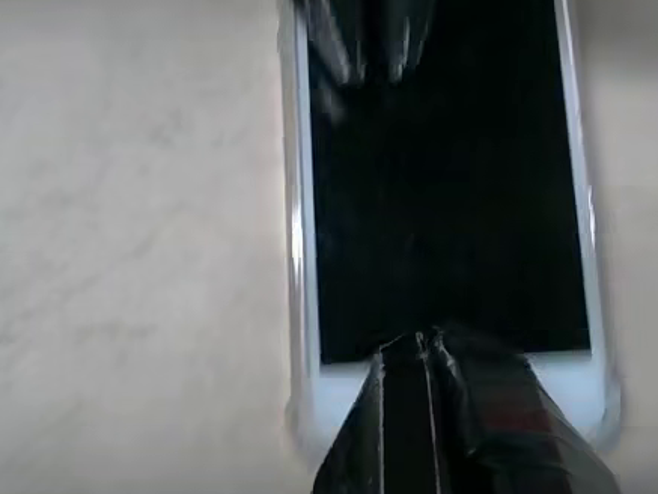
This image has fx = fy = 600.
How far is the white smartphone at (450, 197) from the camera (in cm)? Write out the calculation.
True size ≈ 5.6 cm
Edge pixels: (287, 205), (591, 191)
Size in the image = √((591 − 287)² + (205 − 191)²) = 304 px
Depth = focal length × true size / size in the image = 600 × 5.6 / 304 = 11.1 cm
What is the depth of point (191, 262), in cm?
10.3
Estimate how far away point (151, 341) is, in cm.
10.1
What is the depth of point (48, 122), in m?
0.105
